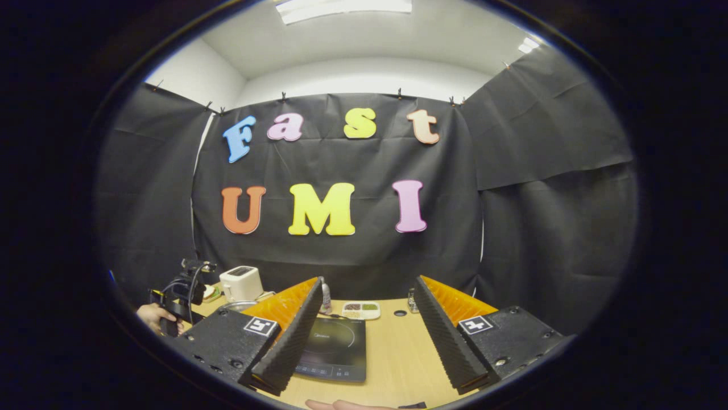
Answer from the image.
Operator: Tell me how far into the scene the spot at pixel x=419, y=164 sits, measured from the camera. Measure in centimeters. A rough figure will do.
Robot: ~100 centimetres.
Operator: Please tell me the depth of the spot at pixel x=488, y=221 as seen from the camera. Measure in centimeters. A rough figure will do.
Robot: ~86 centimetres.
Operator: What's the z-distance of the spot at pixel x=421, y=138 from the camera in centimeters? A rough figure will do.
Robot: ~102 centimetres.
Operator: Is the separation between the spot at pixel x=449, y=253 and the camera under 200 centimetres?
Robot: Yep.
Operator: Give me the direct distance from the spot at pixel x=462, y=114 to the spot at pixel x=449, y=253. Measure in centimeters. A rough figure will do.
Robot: ~107 centimetres.
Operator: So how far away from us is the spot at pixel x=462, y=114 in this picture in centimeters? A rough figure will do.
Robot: ~100 centimetres.
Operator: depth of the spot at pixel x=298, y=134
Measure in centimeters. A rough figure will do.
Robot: ~102 centimetres.
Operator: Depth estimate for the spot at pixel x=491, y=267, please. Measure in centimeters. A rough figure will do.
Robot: ~78 centimetres.
